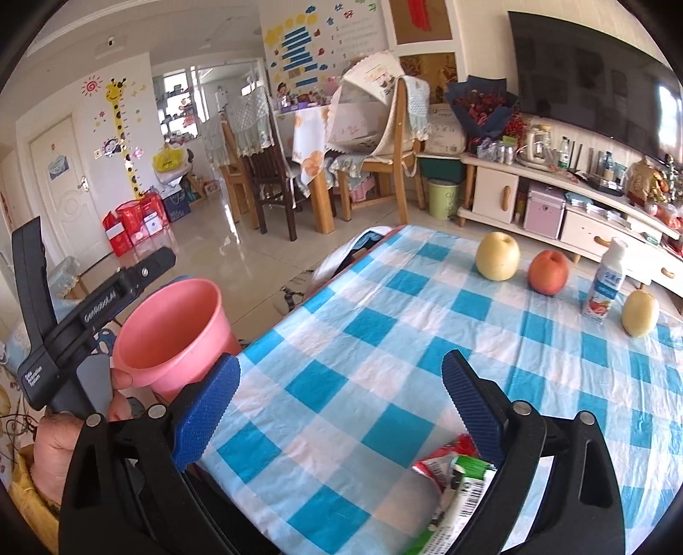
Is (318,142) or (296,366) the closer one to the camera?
(296,366)

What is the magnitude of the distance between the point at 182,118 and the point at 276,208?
280.8 centimetres

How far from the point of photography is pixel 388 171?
4.533ft

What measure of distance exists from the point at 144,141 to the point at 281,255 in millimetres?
2644

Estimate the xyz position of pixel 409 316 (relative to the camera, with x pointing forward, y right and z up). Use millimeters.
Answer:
(362, 93, -48)

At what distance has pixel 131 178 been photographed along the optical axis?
2172mm

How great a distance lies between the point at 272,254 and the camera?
1.524 m

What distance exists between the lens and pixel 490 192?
4.046 ft

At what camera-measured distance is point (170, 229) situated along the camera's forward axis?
94.13 inches

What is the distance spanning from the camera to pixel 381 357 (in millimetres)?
314

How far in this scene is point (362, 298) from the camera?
407mm

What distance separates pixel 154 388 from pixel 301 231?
4.907ft

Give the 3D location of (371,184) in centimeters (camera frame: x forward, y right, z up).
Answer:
(197.4, 22.0, 77.8)

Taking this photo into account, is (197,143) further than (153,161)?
Yes

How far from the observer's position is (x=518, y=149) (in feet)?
3.555

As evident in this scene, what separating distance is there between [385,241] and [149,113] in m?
3.504

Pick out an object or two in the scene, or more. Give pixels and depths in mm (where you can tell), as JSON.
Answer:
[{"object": "bottle", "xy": [606, 284]}, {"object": "pink bin", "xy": [175, 329], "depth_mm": 445}, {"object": "trash wrappers", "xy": [455, 487], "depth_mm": 143}, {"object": "checked tablecloth", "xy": [384, 342], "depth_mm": 332}]

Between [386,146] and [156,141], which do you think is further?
[156,141]
